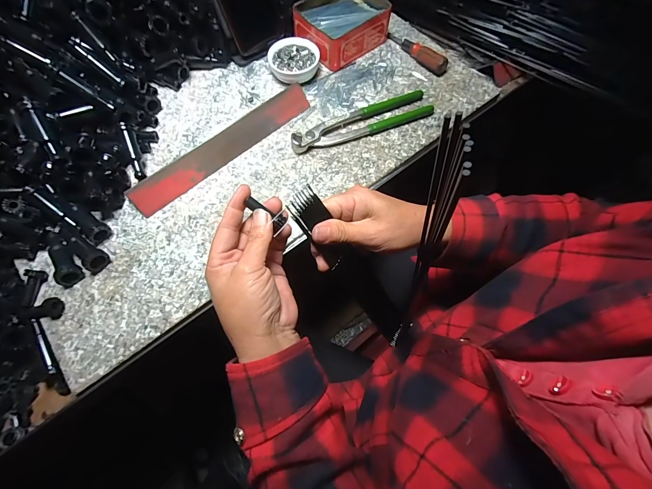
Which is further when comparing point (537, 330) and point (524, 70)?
point (524, 70)

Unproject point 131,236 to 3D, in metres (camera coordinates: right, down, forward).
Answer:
(-0.226, -0.009, 0.358)

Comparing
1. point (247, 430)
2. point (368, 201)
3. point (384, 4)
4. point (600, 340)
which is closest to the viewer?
point (600, 340)

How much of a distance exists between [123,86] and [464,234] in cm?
44.3

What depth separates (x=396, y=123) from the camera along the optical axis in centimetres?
41.8

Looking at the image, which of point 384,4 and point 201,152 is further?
point 384,4

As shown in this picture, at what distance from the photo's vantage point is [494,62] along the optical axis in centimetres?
47.7

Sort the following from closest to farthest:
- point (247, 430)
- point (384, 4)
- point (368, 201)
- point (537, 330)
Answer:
point (537, 330), point (247, 430), point (368, 201), point (384, 4)

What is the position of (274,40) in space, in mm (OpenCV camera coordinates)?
(-76, -302, 456)

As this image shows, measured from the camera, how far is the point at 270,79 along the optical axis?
455 millimetres

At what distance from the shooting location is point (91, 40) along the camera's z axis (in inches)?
14.65

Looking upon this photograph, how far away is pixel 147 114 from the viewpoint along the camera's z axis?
0.416 meters

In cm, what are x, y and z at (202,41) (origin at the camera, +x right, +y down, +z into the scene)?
(-18.1, -29.7, 45.0)

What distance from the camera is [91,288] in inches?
13.14

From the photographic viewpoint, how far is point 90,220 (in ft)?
1.137

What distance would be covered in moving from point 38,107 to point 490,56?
61.1 centimetres

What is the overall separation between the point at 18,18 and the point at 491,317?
1.935 feet

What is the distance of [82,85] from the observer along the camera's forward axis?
359 mm

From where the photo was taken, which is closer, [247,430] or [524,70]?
[247,430]

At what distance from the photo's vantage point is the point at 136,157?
37.6 centimetres

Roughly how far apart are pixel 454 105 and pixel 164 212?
0.414m

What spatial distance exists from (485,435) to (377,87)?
0.438 metres

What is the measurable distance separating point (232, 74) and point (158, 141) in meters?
0.152
